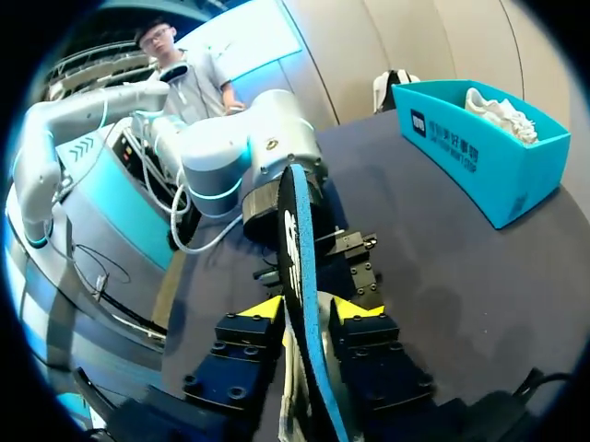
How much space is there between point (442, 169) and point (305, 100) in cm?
154.2

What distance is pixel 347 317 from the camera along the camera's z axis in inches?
3.53

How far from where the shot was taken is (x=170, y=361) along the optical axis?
240mm

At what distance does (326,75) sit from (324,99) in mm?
246

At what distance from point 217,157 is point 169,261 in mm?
2515

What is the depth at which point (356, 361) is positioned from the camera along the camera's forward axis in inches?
2.49

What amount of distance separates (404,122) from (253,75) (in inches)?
56.18

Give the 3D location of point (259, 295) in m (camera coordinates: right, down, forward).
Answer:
(-0.076, 0.108, 0.285)

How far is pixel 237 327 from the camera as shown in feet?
0.245

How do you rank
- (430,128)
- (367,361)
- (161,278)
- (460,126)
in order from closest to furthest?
(367,361)
(460,126)
(430,128)
(161,278)

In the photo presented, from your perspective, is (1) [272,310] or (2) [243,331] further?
(1) [272,310]

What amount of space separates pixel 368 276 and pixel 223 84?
3.908 feet

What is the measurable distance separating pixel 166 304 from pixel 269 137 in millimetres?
2140

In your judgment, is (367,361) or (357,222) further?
(357,222)

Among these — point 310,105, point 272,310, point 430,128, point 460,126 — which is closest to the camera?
point 272,310

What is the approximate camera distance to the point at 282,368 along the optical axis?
0.193 metres

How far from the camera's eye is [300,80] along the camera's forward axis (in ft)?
4.282

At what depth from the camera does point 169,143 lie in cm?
29.7

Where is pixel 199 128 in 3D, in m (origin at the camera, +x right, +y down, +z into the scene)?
(-0.160, -0.145, 0.227)

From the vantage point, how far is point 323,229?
0.566 ft

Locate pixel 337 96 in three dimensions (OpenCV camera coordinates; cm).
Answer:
(26.6, -116.5, 143.7)

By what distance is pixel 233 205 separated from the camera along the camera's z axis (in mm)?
336

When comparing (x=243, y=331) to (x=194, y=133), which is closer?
(x=243, y=331)
